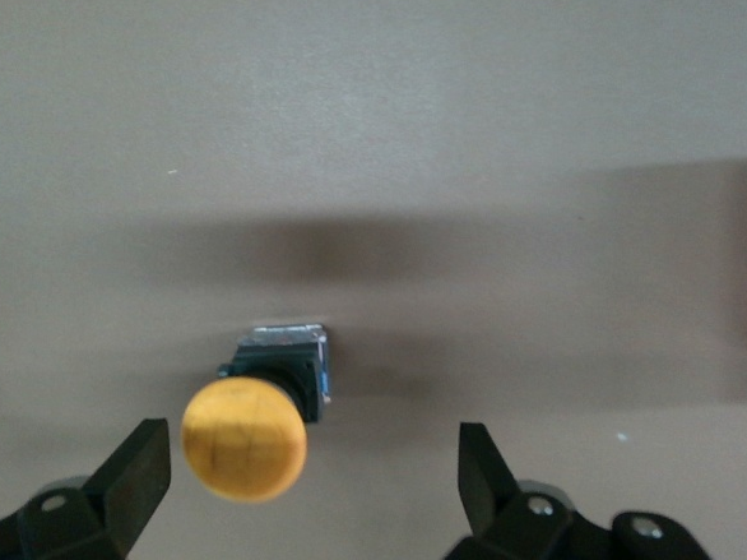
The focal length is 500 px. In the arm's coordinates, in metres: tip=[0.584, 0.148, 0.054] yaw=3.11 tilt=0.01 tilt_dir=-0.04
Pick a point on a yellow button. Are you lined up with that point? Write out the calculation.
Yellow button: pixel (241, 429)
Going straight down, the gripper lands at: (322, 407)
Gap right in the image ≈ -0.021 m
Gap up in the image ≈ 0.011 m (as if seen from straight overhead; perspective puts the point's pixel below the landing spot)
Image right, in the arm's axes = (cos(yaw), sin(yaw)) = (cos(3.11), sin(3.11)) = (-1.000, 0.032)
Image up, in the arm's axes = (-sin(yaw), cos(yaw)) = (-0.032, -1.000)
Move = gap right * image right + gap up * image up = -0.021 * (-1.000, 0.032) + 0.011 * (-0.032, -1.000) = (0.021, -0.012) m
New position = tip + move = (0.584, 0.148) + (0.021, -0.012) = (0.605, 0.136) m
Length of the move = sqrt(0.021^2 + (-0.012)^2) = 0.024 m
Lined up (within 0.02 m)? 0.024 >= 0.02, so no
